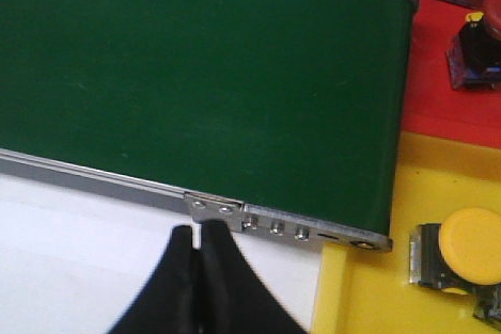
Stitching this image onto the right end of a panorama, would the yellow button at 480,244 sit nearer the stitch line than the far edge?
No.
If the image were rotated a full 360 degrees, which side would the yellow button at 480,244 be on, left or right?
Right.
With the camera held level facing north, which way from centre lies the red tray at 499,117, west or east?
East.
